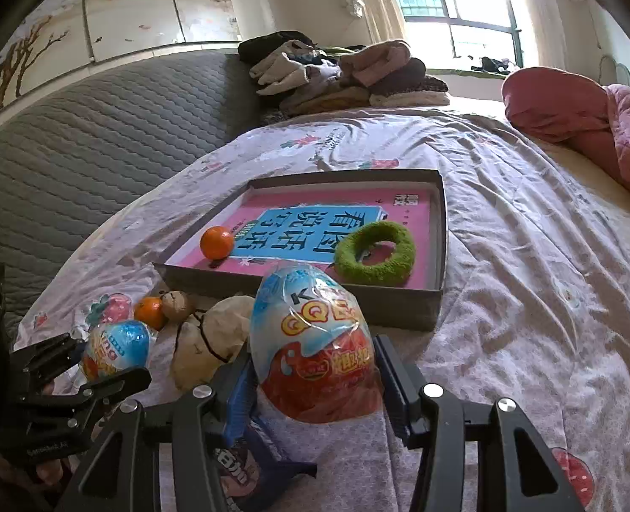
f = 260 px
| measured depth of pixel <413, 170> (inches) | 12.4 |
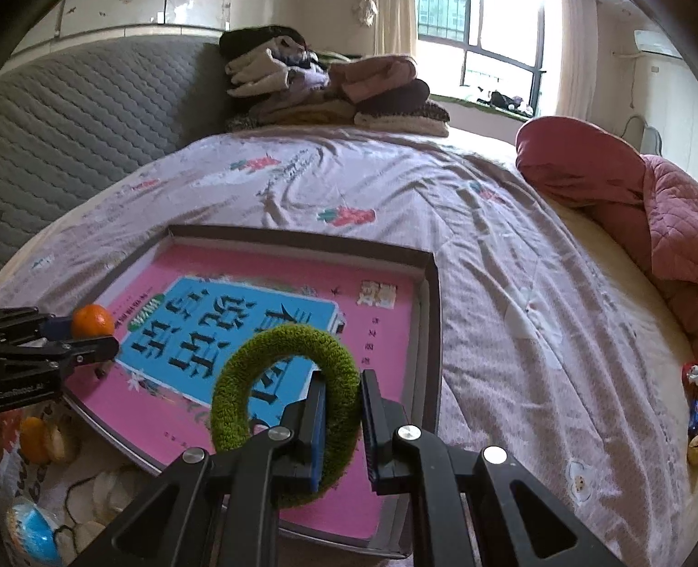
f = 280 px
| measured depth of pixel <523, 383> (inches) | 6.5 |
